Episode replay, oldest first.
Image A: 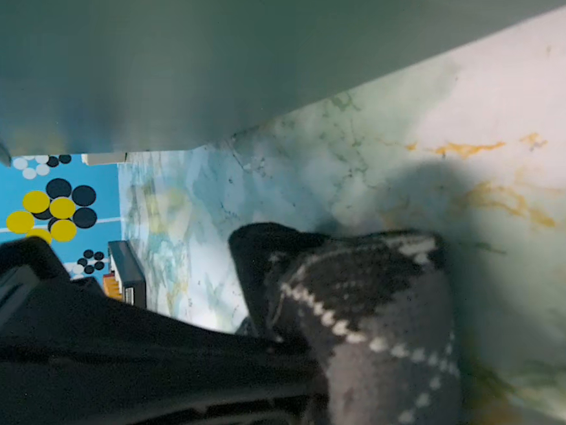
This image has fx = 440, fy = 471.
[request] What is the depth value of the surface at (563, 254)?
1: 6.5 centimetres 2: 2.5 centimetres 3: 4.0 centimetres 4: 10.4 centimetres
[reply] 1
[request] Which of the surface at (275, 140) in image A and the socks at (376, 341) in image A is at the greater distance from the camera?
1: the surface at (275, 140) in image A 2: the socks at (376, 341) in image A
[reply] 1
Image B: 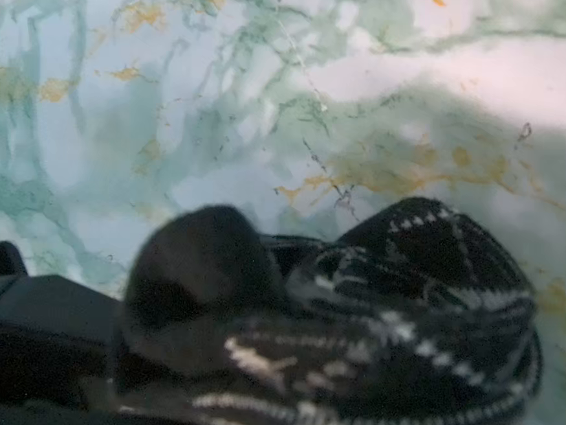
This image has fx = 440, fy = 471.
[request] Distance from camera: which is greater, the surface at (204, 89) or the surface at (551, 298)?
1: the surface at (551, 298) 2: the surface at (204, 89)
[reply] 2
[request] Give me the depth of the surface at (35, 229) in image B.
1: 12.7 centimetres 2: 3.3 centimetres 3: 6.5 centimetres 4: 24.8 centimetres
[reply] 4
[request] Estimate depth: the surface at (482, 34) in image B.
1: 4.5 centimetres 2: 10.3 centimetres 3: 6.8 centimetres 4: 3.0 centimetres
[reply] 2
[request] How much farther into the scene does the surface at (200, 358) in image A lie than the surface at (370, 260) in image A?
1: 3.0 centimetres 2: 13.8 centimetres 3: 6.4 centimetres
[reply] 1
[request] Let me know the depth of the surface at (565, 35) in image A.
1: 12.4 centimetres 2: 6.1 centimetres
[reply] 2
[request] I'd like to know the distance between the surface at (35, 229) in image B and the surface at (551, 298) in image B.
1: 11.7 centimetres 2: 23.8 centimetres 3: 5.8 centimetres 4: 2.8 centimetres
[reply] 2
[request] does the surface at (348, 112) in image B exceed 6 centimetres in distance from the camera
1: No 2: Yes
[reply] 2
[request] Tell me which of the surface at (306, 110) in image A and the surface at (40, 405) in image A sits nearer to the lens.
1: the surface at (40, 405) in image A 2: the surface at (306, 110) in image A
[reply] 1
